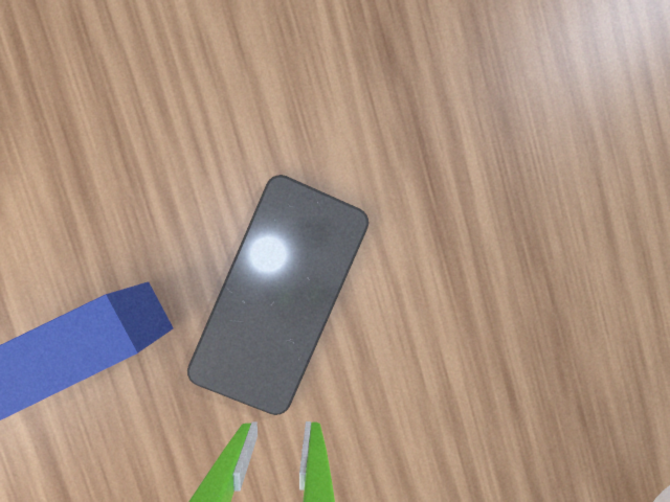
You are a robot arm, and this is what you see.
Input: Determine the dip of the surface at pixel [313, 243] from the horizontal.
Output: About 0 deg
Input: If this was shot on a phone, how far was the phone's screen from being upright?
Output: About 85 deg
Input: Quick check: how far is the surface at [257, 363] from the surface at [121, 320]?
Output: About 84 mm
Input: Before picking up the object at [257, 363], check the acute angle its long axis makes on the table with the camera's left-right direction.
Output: About 66 deg
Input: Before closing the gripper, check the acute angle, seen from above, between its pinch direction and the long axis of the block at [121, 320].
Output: About 25 deg
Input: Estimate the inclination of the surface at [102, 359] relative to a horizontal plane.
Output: About 0 deg
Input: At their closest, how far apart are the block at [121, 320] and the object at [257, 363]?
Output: About 19 mm
